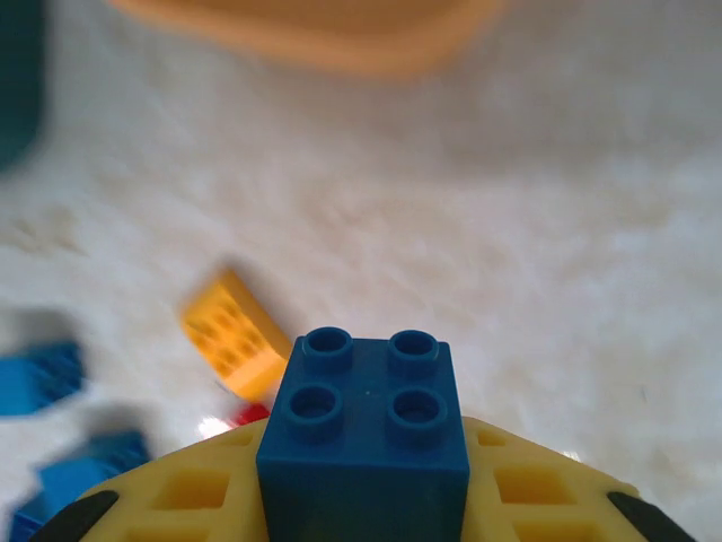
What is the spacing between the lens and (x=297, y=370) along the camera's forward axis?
80mm

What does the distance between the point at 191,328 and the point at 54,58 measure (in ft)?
0.510

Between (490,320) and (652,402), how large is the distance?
0.263 ft

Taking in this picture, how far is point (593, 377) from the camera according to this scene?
199 millimetres

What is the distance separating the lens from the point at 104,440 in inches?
9.52

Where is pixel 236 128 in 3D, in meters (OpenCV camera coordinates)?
(-0.060, -0.071, 0.212)

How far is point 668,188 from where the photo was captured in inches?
7.23

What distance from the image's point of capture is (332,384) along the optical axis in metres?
0.076

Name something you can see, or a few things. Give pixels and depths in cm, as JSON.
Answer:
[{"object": "blue brick", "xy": [363, 440], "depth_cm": 6.4}]

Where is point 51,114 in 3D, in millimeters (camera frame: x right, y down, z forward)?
(-161, -84, 228)

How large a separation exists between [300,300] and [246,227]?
45 millimetres

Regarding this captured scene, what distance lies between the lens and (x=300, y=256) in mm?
215

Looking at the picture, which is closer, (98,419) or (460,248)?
(460,248)

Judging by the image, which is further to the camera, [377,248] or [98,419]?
[98,419]

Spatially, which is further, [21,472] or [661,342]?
[21,472]

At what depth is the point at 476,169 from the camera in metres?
0.196

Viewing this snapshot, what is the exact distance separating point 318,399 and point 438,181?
149 millimetres

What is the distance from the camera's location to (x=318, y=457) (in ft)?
0.200
